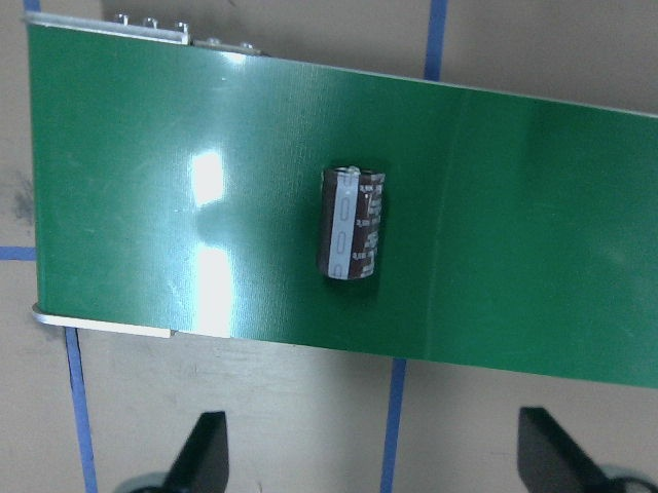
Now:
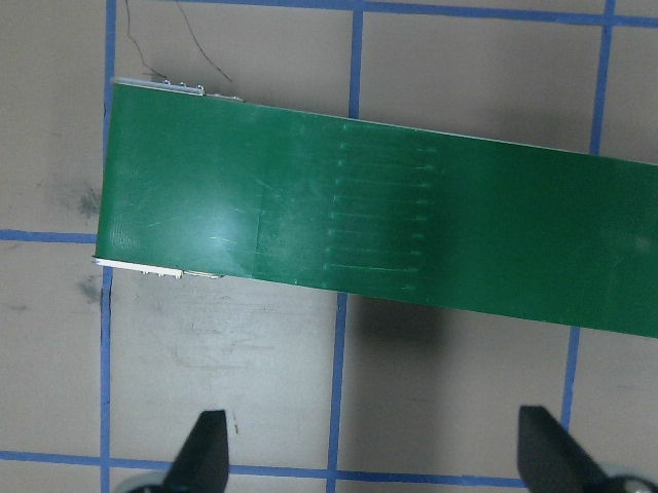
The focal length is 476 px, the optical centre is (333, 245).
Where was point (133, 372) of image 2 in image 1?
[119, 424]
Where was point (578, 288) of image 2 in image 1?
out of view
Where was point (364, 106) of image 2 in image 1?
[448, 46]
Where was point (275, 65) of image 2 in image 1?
out of view
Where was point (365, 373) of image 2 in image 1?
[430, 423]
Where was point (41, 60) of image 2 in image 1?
out of view
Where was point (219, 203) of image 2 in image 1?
[226, 229]
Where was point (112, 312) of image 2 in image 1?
[82, 352]
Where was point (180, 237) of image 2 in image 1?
[167, 282]
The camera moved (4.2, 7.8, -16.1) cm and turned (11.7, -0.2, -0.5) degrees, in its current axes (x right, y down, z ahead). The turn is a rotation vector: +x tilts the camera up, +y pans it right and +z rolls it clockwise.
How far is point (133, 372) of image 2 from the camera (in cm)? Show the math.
Same point in image 1: (119, 424)
Lens distortion: small
Without the rotation = (119, 424) rotated by (-11.7, 0.2, 0.5) degrees = (96, 543)
Shift in y = 543 - 372 = 171 px
Pixels from centre = 543 - 245 = 298 px
Depth = (focal length * move down - pixels from centre * move ahead) / shift = (476 * 7.8 - 298 * (-16.1)) / 171 = (3712.8 - (-4797.8)) / 171 = 8510.6 / 171 = 49.8 cm
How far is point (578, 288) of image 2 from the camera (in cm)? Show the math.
Same point in image 1: out of view, so can't triangulate
Estimated depth ≈ 41.4 cm
